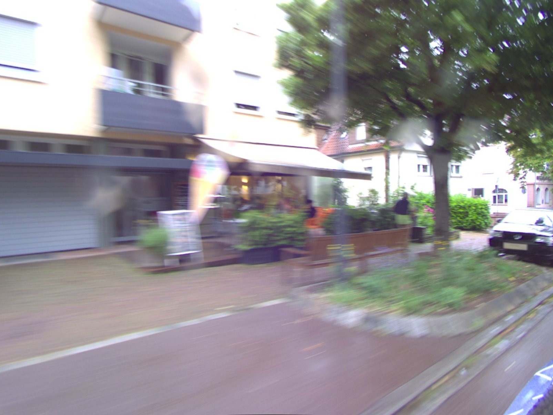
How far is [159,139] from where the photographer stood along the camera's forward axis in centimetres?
1028

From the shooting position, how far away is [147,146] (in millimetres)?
10872

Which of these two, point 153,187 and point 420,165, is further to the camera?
point 420,165

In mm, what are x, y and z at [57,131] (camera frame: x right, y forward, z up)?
(-5585, 8644, 1871)

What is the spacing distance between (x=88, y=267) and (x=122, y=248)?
6.91ft

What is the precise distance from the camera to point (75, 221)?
9096mm

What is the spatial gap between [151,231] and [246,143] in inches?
224

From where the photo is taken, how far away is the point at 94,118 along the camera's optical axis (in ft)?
29.6

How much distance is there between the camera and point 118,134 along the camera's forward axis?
31.3 ft

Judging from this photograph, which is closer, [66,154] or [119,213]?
[66,154]

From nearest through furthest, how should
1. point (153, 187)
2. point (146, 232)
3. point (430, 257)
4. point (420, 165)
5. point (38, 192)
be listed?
1. point (146, 232)
2. point (430, 257)
3. point (38, 192)
4. point (153, 187)
5. point (420, 165)

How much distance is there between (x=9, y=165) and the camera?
815cm

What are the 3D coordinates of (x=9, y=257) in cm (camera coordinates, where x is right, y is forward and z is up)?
(-639, 812, -115)

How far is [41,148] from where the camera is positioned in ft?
30.0

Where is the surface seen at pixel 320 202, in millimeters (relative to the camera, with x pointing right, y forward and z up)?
(1906, 14853, 197)

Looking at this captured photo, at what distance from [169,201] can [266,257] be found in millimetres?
4915

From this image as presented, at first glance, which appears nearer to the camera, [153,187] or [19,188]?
[19,188]

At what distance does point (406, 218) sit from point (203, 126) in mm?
6501

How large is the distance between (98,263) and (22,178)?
10.5 feet

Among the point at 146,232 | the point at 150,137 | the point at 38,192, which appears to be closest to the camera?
the point at 146,232

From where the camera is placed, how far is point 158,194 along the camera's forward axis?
11.3m

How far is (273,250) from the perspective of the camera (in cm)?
807

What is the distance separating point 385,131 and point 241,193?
10.9 m
